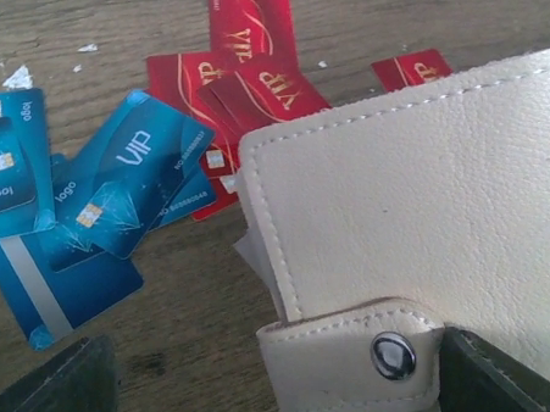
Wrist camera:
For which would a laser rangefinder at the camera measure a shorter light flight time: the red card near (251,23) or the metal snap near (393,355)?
the metal snap
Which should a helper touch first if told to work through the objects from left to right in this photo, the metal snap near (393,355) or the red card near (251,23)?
the red card
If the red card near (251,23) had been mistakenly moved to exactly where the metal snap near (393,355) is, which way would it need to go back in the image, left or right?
left
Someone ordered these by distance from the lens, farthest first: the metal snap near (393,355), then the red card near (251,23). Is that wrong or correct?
wrong
